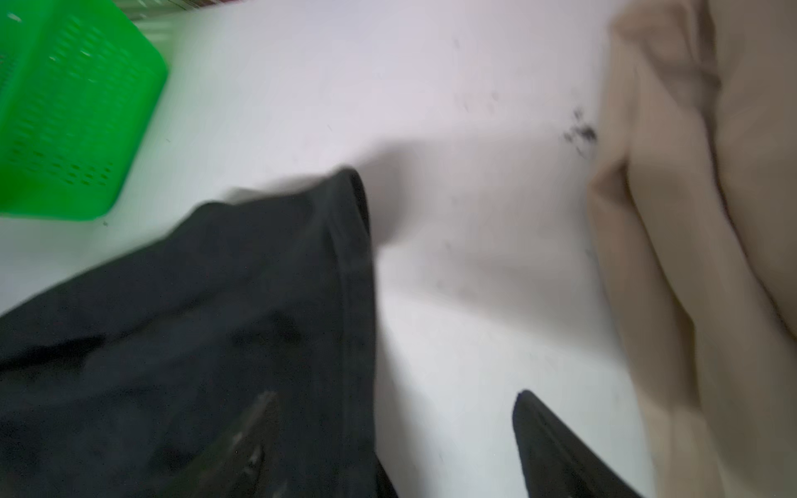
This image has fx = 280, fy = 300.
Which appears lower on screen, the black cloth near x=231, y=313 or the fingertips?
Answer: the fingertips
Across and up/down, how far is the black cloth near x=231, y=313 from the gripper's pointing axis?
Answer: 11.6 centimeters left, 4.3 centimeters down
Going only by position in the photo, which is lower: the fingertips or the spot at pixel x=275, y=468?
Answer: the spot at pixel x=275, y=468
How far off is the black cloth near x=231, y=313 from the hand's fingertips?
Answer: 15.6 centimeters
